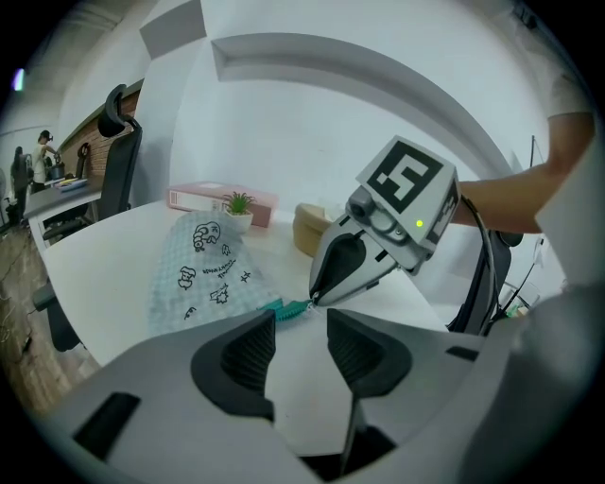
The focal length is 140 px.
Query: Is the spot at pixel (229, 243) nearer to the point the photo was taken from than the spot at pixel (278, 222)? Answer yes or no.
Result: Yes.
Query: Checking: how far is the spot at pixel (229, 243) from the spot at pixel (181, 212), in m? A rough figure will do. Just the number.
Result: 0.28
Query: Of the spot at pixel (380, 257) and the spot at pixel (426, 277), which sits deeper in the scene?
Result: spot at pixel (426, 277)
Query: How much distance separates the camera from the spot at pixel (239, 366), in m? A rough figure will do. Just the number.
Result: 0.05
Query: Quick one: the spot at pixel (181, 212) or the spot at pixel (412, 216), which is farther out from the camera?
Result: spot at pixel (181, 212)
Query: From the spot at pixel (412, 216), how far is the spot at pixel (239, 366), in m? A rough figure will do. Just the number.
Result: 0.14
